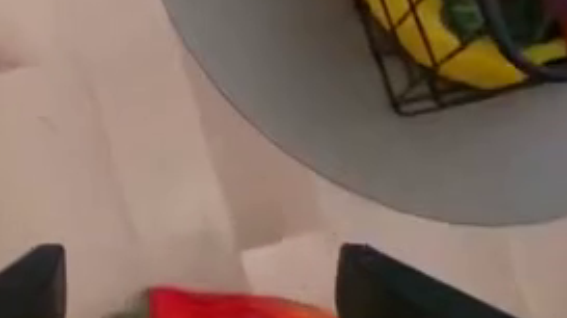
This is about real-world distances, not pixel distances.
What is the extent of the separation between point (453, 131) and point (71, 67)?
0.672 ft

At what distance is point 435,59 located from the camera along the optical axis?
0.36 metres

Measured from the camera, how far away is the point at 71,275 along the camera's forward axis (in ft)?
0.99

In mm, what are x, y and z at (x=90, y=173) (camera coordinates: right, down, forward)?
(-92, 7, 314)

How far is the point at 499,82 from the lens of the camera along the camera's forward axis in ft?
1.23

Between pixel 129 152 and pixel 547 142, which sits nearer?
pixel 129 152

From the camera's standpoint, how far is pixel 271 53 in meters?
0.35

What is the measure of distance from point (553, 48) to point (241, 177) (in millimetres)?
179

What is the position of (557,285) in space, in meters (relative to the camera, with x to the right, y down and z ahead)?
(0.139, 0.066, 0.386)

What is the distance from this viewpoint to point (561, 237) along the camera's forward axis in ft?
1.29

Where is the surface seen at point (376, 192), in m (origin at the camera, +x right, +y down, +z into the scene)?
(0.045, 0.017, 0.361)

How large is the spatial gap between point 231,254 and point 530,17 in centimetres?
18.2

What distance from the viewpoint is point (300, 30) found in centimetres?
36.0

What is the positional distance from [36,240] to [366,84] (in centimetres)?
18.7

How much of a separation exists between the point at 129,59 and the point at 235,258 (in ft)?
0.36

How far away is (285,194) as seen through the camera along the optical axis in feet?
1.14

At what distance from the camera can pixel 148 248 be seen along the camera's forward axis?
0.32 m

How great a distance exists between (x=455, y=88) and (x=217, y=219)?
0.15 metres

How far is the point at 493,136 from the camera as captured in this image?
15.48 inches
